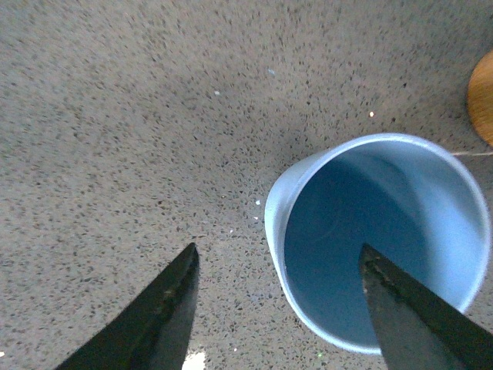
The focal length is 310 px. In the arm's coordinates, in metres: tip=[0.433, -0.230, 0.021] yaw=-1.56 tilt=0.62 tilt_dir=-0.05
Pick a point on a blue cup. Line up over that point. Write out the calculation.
Blue cup: at (390, 192)
Spot straight below the gripper: (272, 253)
Offset right in the picture ~ 0.063 m
Offset up in the picture ~ 0.025 m
Picture right, in the arm's axes = (cos(yaw), sin(yaw)) = (cos(-1.56), sin(-1.56)) = (0.011, -1.000)
Picture up, in the arm's axes = (-sin(yaw), cos(yaw)) = (1.000, 0.011)
Move = offset right * picture right + offset up * picture up = 0.063 * (0.011, -1.000) + 0.025 * (1.000, 0.011) = (0.026, -0.063) m
Target = tip + move = (0.433, -0.230) + (0.026, -0.063) = (0.459, -0.293) m
Distance to move = sqrt(0.026**2 + (-0.063)**2) = 0.068 m
Already lined up (within 0.02 m)? 0.068 >= 0.02, so no
